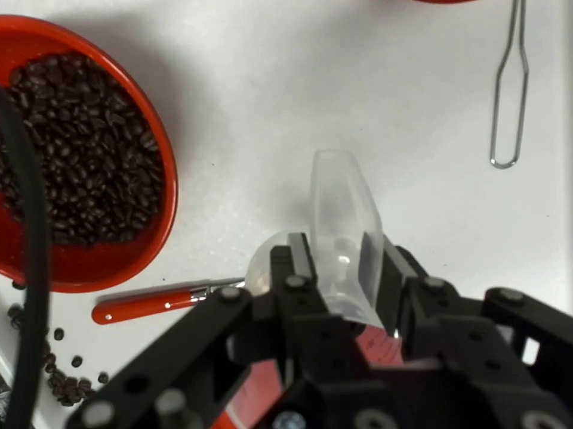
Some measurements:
the surface at (271, 311) depth beyond the surface at (539, 397) ... 4.4 centimeters
measured depth of the surface at (461, 93) ... 26.2 centimeters
distance between the surface at (154, 250) and the surface at (417, 243) ... 17.3 centimeters
Euclidean the surface at (181, 404)–the surface at (461, 93) ... 24.0 centimeters
distance the surface at (539, 397) to the surface at (154, 213) ... 22.9 centimeters
farther of the surface at (181, 404) and the surface at (154, 250) ... The surface at (154, 250)
the surface at (154, 213) camera depth ... 26.7 centimeters
